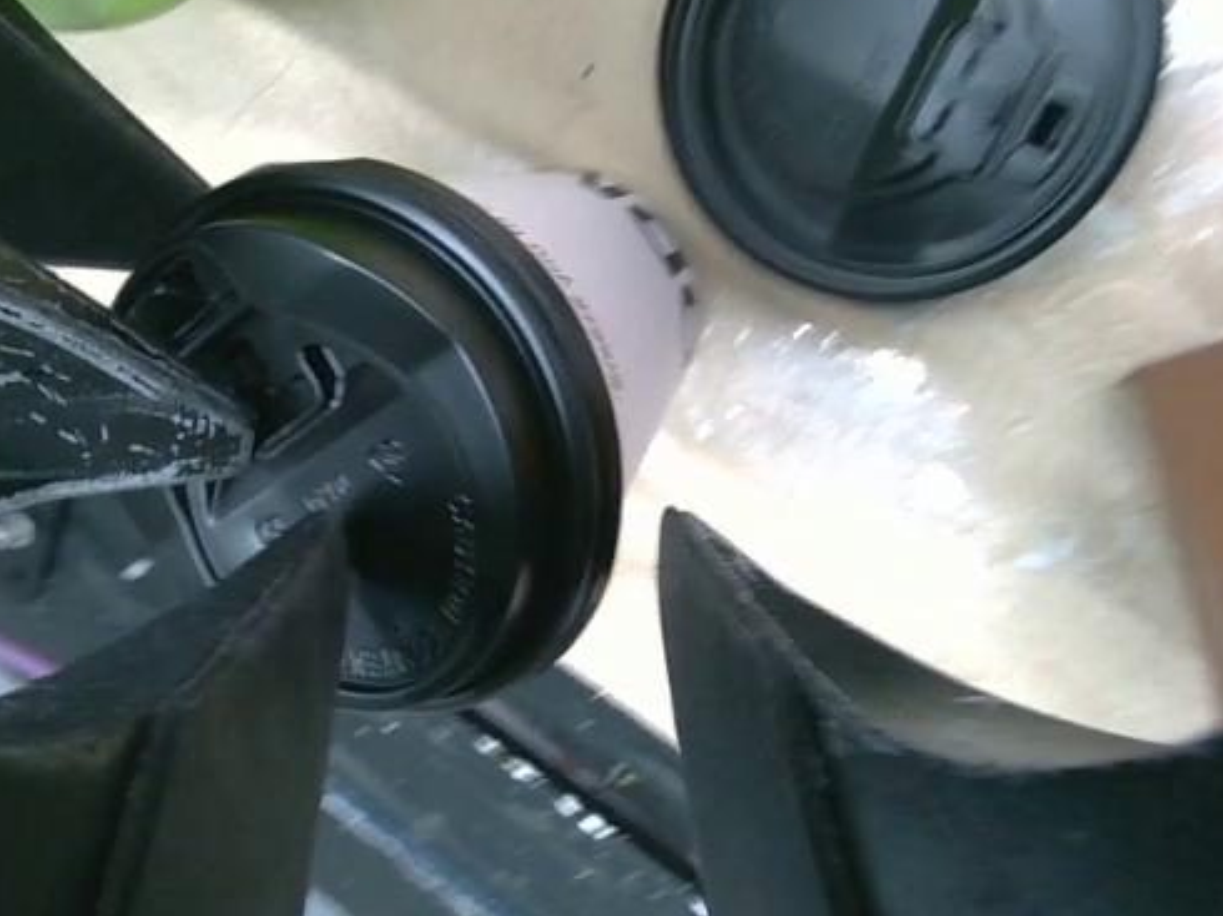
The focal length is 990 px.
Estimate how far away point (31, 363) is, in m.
0.12
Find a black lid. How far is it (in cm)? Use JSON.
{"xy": [912, 38], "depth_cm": 19.4}
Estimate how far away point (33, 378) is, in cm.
12.7
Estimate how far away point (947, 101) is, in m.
0.19
